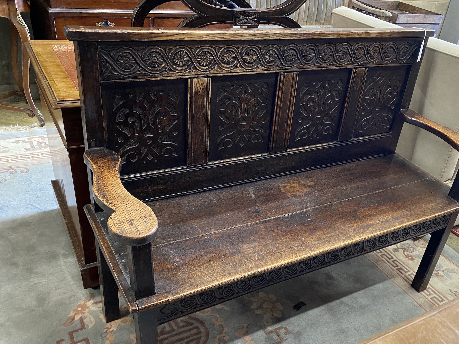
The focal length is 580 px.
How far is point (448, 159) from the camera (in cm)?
264.4
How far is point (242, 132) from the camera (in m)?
2.123
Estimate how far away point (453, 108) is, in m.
2.518
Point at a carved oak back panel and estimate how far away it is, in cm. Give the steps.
Pixel: (240, 99)
Opposite edges: (85, 110), (411, 90)
Size in the image = sqrt((411 - 85)^2 + (110 - 90)^2) = 327 px
Physical size: about 115.0 cm
Distance = focal length * physical size / size in the image = 580 * 115.0 / 327 = 204.0 cm
